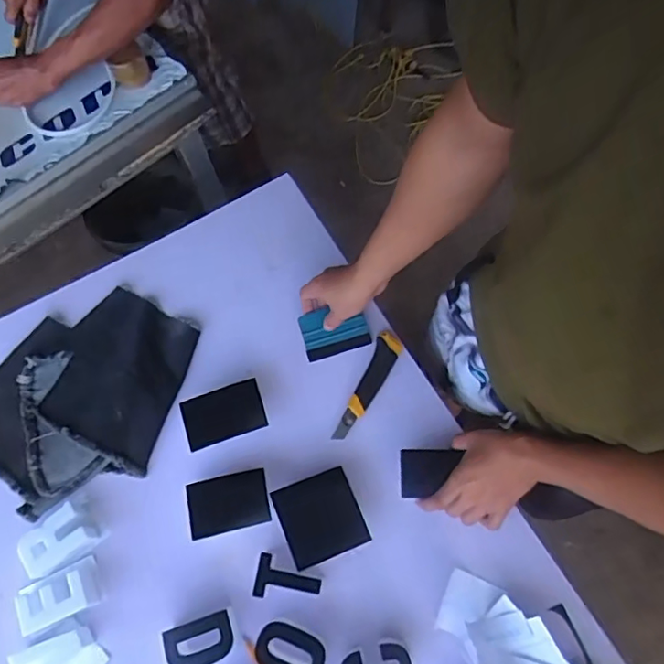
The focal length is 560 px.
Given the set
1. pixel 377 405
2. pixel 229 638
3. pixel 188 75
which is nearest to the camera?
pixel 229 638

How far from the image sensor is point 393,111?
1895 millimetres

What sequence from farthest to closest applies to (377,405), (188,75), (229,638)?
(188,75), (377,405), (229,638)

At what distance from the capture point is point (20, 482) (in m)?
0.76

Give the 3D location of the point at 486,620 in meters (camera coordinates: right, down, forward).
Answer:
(0.191, 0.357, 0.691)

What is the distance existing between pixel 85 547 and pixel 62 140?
2.176 ft

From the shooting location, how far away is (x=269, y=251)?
0.87 meters

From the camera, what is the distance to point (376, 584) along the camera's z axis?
712 millimetres

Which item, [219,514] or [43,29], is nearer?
[219,514]

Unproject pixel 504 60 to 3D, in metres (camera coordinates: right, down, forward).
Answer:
(0.112, -0.176, 0.364)

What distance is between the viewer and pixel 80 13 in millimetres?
1029

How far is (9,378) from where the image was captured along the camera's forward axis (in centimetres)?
82.2

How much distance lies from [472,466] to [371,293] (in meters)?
0.25

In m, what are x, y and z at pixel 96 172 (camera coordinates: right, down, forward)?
(-0.409, -0.277, 0.971)

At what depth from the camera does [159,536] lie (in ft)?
2.46

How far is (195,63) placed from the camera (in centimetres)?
120.2

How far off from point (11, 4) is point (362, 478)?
1.00 metres

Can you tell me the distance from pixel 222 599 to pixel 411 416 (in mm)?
344

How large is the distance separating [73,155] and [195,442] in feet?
1.82

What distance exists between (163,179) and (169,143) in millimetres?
591

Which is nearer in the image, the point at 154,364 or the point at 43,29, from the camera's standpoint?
the point at 154,364

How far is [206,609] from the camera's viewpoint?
71.8cm
